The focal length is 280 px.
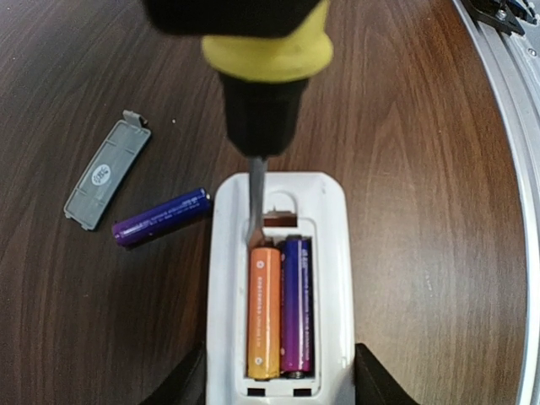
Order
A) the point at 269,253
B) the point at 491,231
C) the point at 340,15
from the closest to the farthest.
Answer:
1. the point at 269,253
2. the point at 491,231
3. the point at 340,15

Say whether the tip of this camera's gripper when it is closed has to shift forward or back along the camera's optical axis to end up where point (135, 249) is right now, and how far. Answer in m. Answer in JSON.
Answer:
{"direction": "forward", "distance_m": 0.018}

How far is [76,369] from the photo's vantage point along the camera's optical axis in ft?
0.30

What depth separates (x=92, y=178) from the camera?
0.12m

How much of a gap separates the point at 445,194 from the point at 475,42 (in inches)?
6.28

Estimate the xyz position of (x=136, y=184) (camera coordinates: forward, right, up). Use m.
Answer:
(0.121, -0.065, 0.012)

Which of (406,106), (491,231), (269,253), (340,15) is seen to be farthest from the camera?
(340,15)

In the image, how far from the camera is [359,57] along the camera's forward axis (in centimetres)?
14.9

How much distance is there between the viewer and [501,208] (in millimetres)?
120

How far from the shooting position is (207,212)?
0.375 ft

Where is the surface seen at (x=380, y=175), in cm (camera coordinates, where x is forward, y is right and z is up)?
(12.4, 4.8, 1.7)

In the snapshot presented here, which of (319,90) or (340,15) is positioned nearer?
(319,90)

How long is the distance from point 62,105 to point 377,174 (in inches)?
7.52

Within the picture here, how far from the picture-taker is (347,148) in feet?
0.42

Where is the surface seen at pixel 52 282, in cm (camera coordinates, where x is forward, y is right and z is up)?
(10.4, -10.8, -3.4)

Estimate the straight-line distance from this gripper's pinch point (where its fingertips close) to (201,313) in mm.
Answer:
35

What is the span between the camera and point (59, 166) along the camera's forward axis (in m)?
0.12

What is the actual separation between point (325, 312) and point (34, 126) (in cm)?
20.0

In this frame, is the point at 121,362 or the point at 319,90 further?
the point at 319,90

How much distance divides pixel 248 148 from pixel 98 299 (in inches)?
4.09

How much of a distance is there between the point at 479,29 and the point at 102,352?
34.9 cm

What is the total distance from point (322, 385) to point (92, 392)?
0.330 feet

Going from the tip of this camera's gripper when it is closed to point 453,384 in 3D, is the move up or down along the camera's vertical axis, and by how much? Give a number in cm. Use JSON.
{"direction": "down", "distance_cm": 2.4}

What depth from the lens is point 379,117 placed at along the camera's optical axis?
0.13m

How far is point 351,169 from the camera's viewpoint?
124 millimetres

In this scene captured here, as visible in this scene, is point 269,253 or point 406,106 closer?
point 269,253

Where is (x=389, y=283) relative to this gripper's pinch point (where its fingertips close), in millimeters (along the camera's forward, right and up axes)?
(15, 45, 23)
